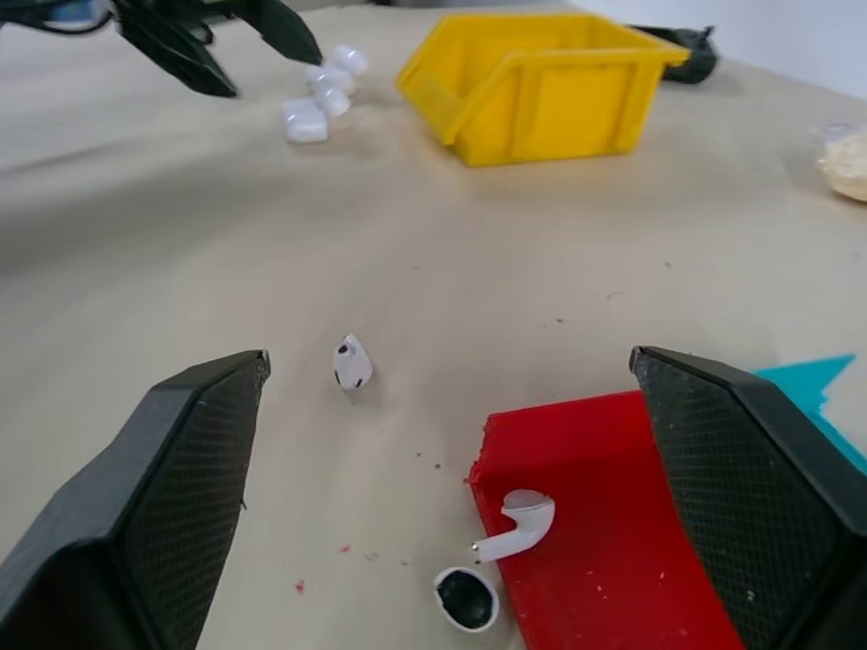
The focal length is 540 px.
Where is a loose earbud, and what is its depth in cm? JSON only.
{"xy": [352, 363], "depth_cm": 22.8}
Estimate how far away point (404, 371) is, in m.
0.236
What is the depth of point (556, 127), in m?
0.384
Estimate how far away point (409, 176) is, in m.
0.390
